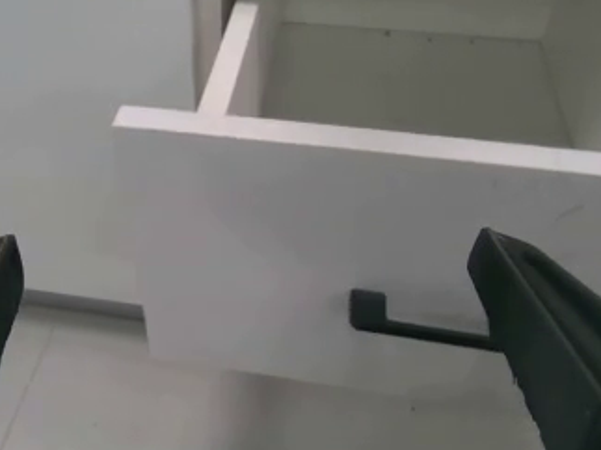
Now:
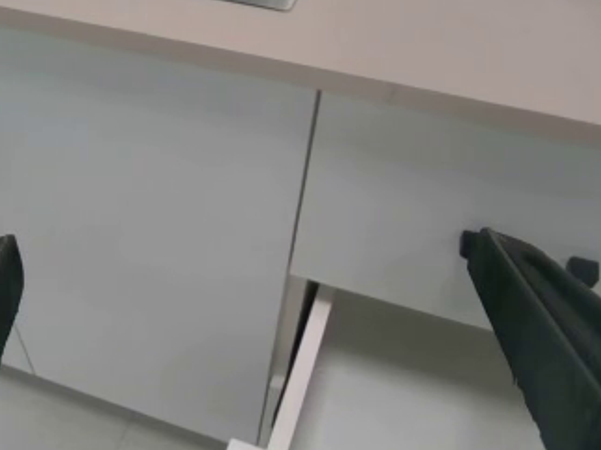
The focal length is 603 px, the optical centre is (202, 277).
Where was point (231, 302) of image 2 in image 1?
[127, 37]
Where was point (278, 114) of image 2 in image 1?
out of view
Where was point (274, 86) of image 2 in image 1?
out of view
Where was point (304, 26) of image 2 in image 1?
out of view
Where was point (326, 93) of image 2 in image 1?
out of view
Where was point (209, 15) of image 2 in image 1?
out of view
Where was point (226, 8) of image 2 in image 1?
out of view
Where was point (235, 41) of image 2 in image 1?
out of view
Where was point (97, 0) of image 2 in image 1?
out of view
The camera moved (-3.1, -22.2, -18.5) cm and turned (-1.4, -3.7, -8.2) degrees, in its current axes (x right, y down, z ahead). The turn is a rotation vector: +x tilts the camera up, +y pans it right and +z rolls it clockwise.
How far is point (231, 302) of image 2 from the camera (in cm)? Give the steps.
Same point in image 1: (127, 37)
Lens distortion: small
Without the rotation = (127, 37) rotated by (1.4, 3.7, 8.2) degrees = (202, 15)
Shift in y = 15 - 302 = -287 px
Pixels from centre = 15 - 277 = -262 px
Depth = (focal length * move down - pixels from centre * move ahead) / shift = (603 * (-22.2) - (-262) * (-18.5)) / (-287) = (-13386.6 - 4847) / (-287) = -18233.6 / (-287) = 63.5 cm
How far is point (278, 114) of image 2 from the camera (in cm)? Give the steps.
Same point in image 1: out of view, so can't triangulate
Depth ~ 44.1 cm
